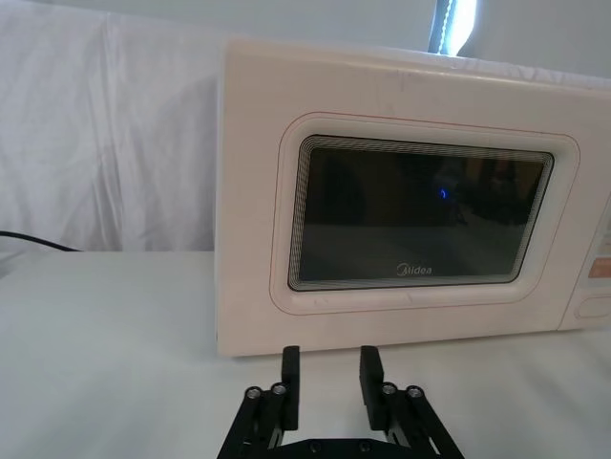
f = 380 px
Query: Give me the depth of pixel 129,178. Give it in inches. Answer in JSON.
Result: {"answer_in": 21.5}
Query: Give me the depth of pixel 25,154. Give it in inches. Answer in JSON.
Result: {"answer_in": 19.8}
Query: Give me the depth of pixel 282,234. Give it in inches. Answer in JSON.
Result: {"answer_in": 11.0}
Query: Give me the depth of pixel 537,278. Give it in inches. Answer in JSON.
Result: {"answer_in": 14.4}
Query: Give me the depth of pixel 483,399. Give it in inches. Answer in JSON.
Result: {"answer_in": 12.1}
